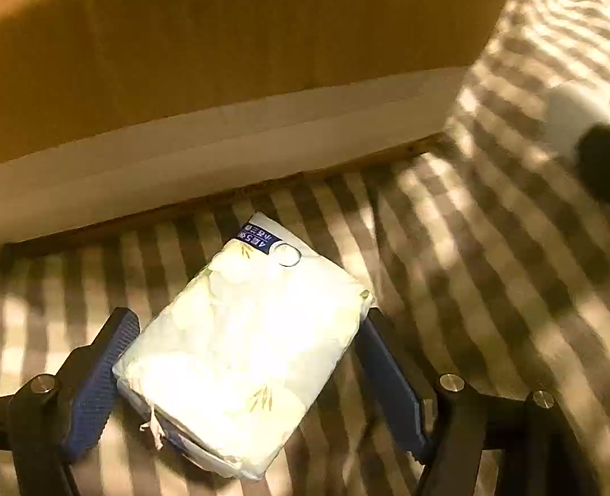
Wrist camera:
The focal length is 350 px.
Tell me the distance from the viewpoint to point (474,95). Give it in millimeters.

155 millimeters

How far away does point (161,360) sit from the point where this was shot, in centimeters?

8.5 centimeters

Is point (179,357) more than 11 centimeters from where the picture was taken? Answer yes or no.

no

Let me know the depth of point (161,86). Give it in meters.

0.072 meters

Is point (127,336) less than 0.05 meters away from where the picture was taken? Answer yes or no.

no

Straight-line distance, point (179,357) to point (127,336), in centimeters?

2.3 centimeters

